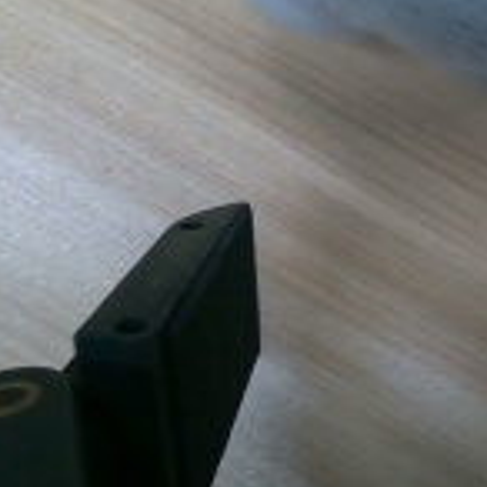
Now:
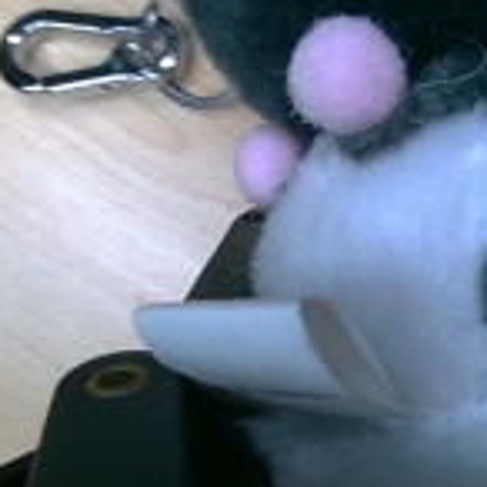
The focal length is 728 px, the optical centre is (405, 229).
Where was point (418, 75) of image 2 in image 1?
out of view
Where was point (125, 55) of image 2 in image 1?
out of view
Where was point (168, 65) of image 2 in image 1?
out of view
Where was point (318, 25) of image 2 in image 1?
out of view
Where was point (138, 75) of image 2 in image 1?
out of view
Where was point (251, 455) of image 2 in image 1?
on the gripper
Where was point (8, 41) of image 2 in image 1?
out of view
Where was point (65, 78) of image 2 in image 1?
out of view
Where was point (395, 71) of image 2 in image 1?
out of view
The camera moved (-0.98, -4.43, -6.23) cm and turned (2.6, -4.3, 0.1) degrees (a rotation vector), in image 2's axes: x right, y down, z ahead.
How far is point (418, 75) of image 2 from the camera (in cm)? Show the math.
In image 1: out of view, so can't triangulate
Depth by eye ≈ 6.9 cm
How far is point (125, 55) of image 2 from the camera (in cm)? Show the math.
In image 1: out of view, so can't triangulate
Depth by eye ≈ 17.6 cm
